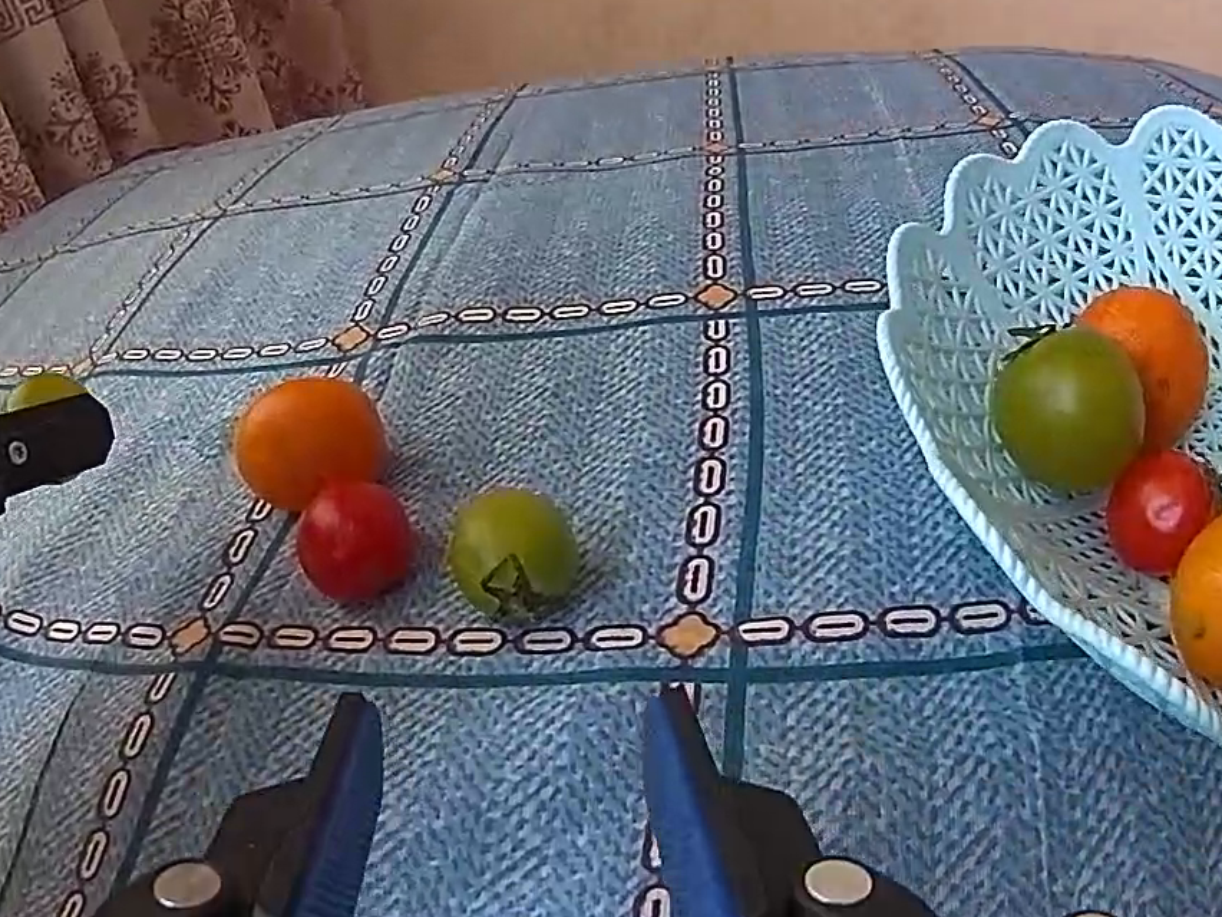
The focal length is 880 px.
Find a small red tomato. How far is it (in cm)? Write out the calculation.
Location: (357, 544)
Edge pixels: (354, 481), (354, 603)
Size in pixels = 603 − 481 = 122 px
Physical size ≈ 3.0 cm
Depth = focal length × physical size / size in pixels = 880 × 3.0 / 122 = 21.6 cm
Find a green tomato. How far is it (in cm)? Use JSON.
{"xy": [1066, 395], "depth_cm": 15.7}
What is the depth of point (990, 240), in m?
0.201
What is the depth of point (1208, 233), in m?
0.196
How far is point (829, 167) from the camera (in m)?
0.330
